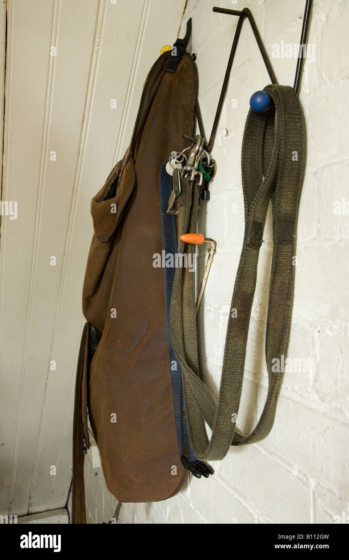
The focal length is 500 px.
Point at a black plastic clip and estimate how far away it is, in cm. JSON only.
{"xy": [179, 49], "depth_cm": 76.5}
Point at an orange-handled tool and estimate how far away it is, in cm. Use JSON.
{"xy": [208, 262], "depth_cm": 73.2}
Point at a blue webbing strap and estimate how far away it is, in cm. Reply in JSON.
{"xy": [168, 291], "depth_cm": 73.2}
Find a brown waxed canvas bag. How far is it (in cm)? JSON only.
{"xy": [136, 307], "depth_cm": 76.6}
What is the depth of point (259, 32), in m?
0.634
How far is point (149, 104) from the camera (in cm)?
75.4
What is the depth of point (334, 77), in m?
0.528
